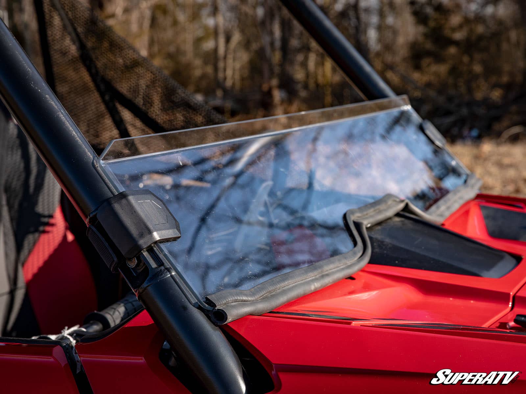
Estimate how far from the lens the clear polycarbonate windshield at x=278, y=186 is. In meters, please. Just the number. 1.76
